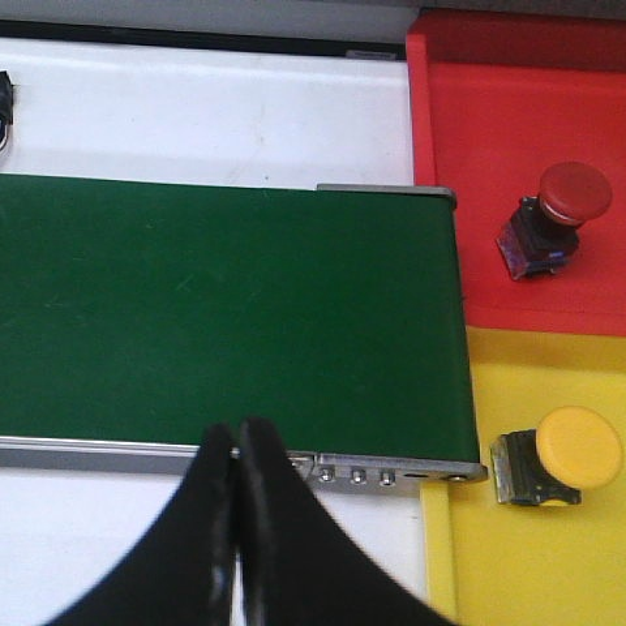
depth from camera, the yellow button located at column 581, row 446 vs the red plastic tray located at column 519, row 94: closer
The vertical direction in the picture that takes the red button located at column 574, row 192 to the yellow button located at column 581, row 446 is down.
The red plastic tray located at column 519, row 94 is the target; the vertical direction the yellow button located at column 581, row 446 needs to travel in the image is up.
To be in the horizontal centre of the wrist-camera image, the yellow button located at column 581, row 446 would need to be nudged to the left.
